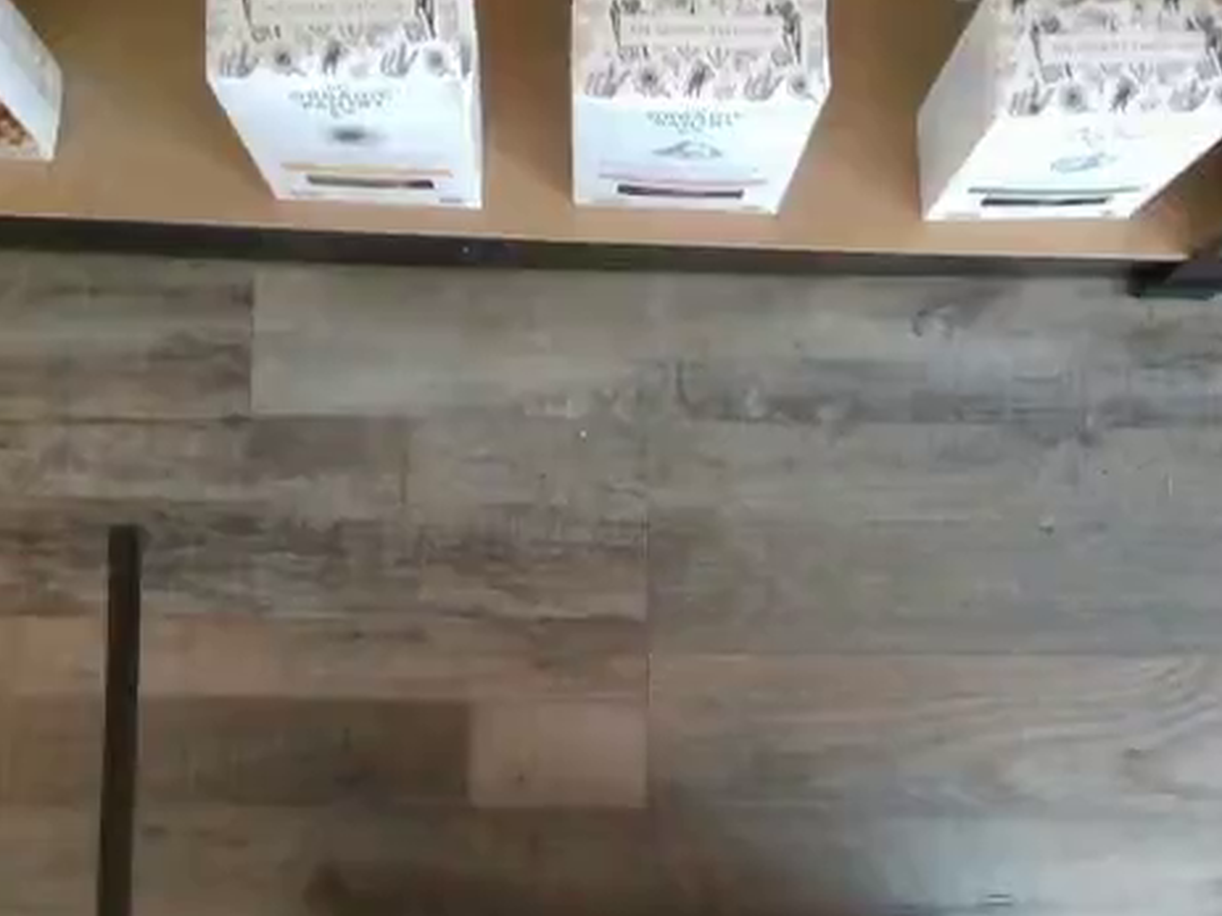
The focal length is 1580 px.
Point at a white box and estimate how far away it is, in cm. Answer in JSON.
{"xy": [341, 62], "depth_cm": 74.6}
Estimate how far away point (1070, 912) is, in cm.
95.3
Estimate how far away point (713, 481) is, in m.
0.98
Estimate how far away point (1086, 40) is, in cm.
75.8
